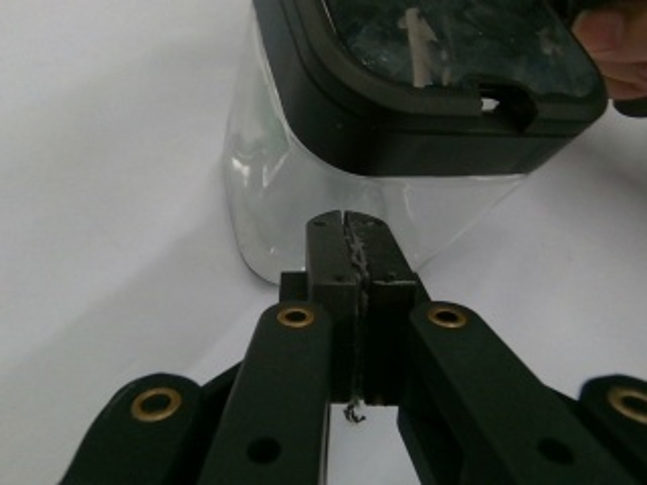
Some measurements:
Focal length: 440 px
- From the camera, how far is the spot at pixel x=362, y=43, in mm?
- From the lens, the spot at pixel x=362, y=43 is about 84 mm away.
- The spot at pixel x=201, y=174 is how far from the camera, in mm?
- The distance from the camera to the spot at pixel x=201, y=174 is 161 mm.
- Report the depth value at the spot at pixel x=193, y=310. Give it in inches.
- The spot at pixel x=193, y=310 is at a depth of 5.3 in.
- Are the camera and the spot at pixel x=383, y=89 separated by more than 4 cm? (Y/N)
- Y.
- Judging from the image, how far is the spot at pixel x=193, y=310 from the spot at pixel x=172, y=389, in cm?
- From the spot at pixel x=193, y=310 to the spot at pixel x=172, y=389 it is 7.7 cm.
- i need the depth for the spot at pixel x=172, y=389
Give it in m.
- The distance from the camera to the spot at pixel x=172, y=389 is 0.061 m.
